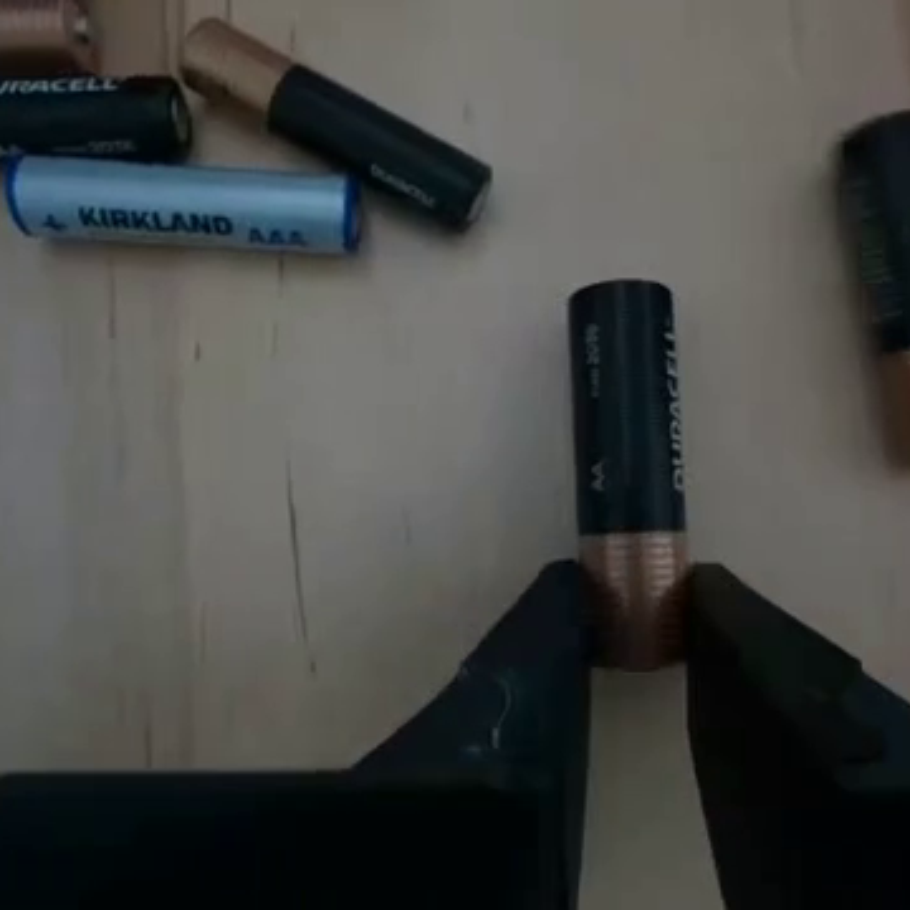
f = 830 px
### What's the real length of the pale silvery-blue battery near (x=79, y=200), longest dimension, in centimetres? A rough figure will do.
4 cm or so.

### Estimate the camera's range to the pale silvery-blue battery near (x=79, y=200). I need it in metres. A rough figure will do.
Roughly 0.09 m from the viewpoint.

